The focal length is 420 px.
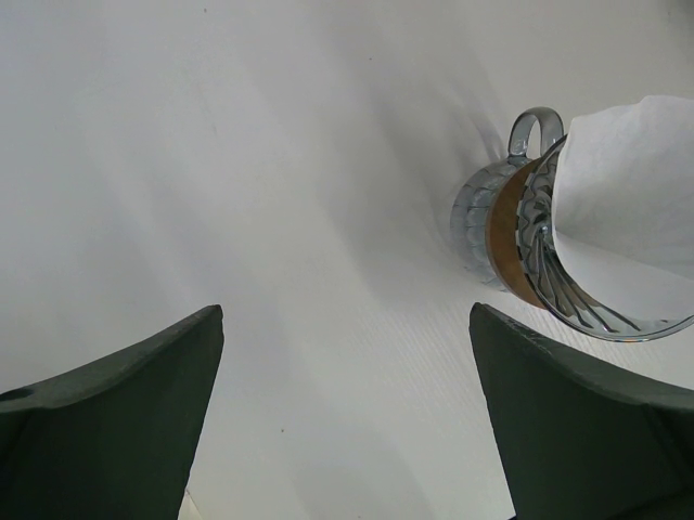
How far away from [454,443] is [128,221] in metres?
0.346

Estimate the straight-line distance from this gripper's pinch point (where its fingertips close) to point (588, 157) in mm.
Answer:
153

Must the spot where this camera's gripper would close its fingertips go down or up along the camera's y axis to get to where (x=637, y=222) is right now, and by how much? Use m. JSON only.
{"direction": "up", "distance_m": 0.040}

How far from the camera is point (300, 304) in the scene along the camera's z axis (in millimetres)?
369

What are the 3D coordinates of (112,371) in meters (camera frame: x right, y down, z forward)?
(-0.050, 0.023, 0.088)

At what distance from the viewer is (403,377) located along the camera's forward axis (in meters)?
0.369

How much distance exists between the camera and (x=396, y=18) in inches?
14.32

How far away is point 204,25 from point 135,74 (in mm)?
74

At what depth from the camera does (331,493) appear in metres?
0.372

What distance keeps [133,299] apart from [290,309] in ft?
0.454

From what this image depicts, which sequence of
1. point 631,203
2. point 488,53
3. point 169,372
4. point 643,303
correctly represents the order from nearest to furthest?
point 169,372 → point 643,303 → point 631,203 → point 488,53

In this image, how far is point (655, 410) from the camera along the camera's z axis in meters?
0.060

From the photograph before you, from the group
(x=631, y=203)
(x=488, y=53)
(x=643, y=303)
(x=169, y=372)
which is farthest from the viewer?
(x=488, y=53)

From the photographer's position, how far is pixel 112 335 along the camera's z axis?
14.63 inches

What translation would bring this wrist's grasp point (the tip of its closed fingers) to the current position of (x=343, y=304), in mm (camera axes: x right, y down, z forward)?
(-5, 18, 219)

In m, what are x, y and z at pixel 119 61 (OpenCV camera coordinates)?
(-0.202, -0.177, 0.367)

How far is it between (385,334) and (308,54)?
252 millimetres

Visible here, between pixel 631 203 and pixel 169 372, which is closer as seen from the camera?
pixel 169 372

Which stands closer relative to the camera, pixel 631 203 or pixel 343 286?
pixel 631 203

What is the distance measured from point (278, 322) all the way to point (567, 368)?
303 mm

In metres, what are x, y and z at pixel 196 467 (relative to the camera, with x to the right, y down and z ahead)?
(-0.136, 0.181, 0.372)

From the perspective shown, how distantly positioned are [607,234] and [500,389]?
175 mm

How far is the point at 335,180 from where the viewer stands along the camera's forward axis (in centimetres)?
36.7

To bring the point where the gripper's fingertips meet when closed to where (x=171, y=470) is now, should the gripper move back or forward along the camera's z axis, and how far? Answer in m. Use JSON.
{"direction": "back", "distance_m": 0.043}

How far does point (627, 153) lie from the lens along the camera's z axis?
0.208m

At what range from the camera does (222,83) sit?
367 mm

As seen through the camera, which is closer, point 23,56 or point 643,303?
point 643,303
